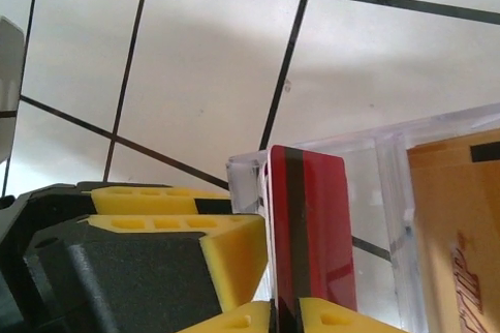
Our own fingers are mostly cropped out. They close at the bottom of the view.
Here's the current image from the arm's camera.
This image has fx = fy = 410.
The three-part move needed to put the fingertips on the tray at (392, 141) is 4.5 cm right, 0.8 cm up and 8.9 cm forward.
